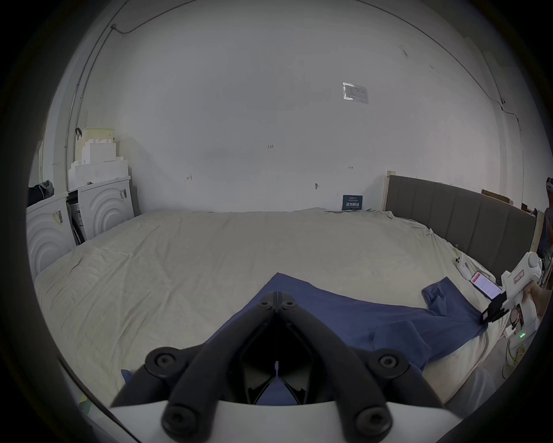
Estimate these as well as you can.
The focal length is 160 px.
From the camera, how far is the spot at pixel x=340, y=138? Tell me briefly. Answer: Somewhere near 41.6 inches.
Quick one: depth of the spot at pixel x=386, y=225? Tell me briefly. Answer: I'd say 31.2 inches.
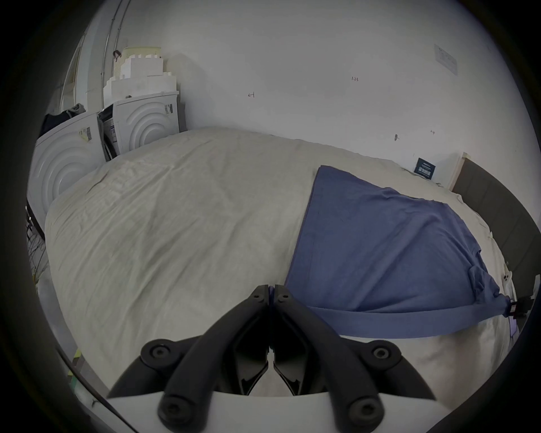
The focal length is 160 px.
From the camera, how far is the spot at pixel x=165, y=117? Tell me briefly. Answer: Somewhere near 33.4 inches.
Quick one: depth of the spot at pixel x=233, y=212? Tell me briefly. Answer: I'd say 10.9 inches.
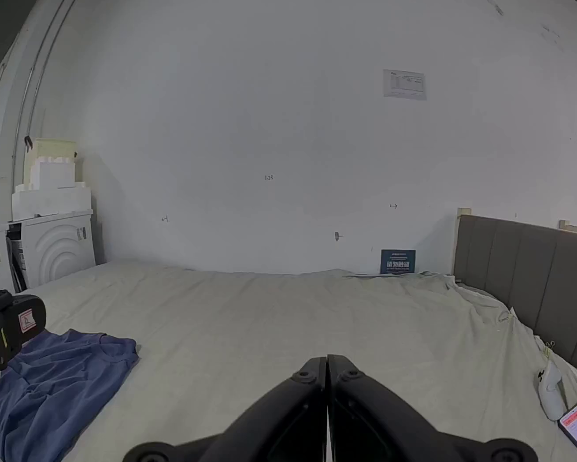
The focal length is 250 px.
From the camera, how far is the spot at pixel x=420, y=126? Tell me briefly. Answer: Somewhere near 41.3 inches.
Quick one: depth of the spot at pixel x=285, y=315? Tell me briefly. Answer: I'd say 28.1 inches.
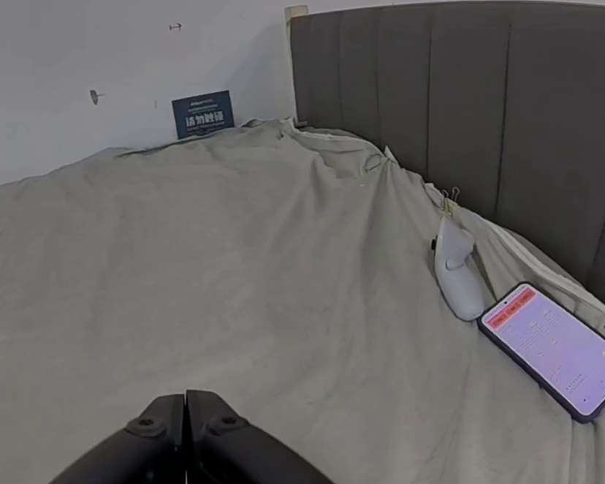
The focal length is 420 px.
From the camera, how far is the spot at pixel x=52, y=153? Tell me briefly. Answer: Somewhere near 41.0 inches.
Quick one: depth of the spot at pixel x=179, y=104? Tell me briefly. Answer: I'd say 44.8 inches.
